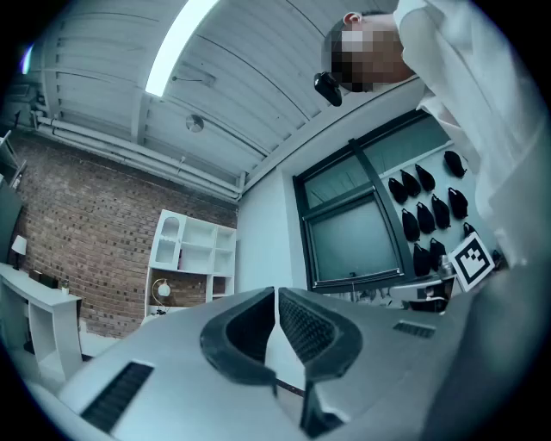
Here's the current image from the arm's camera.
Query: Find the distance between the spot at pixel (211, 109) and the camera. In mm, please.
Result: 1188mm
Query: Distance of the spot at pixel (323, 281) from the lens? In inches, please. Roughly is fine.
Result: 48in
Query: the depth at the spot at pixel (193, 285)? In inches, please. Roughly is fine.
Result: 58in
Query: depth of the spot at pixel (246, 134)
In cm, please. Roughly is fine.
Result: 156cm
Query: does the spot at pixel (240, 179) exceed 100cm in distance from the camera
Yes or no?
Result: Yes
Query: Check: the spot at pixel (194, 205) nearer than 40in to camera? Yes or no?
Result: No
